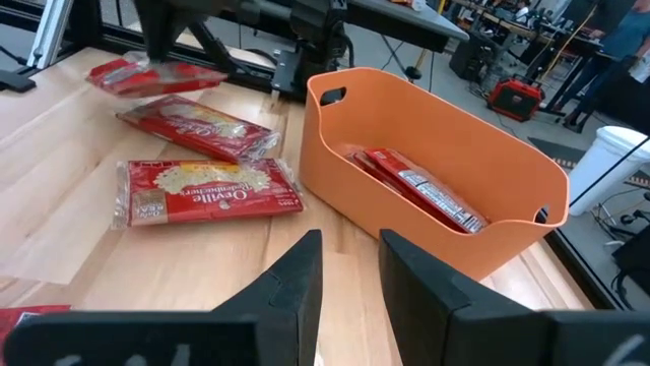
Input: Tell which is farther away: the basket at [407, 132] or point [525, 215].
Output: basket at [407, 132]
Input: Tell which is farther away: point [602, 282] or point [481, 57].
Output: point [481, 57]
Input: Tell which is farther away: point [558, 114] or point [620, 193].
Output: point [558, 114]
